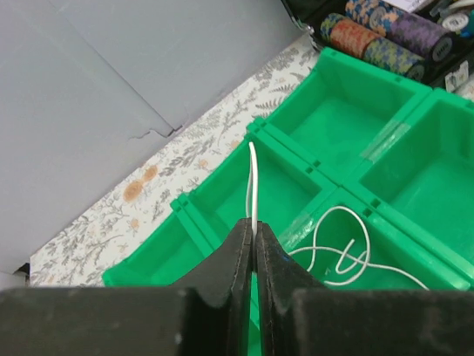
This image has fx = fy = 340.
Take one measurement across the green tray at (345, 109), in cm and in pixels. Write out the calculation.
Actual size ≈ 11.8 cm
Edges: (297, 154), (378, 69)
Apparent size = sqrt((378 - 297)^2 + (154 - 69)^2) = 117 px
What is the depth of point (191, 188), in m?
0.50
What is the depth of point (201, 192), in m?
0.43
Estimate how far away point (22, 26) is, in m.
0.41
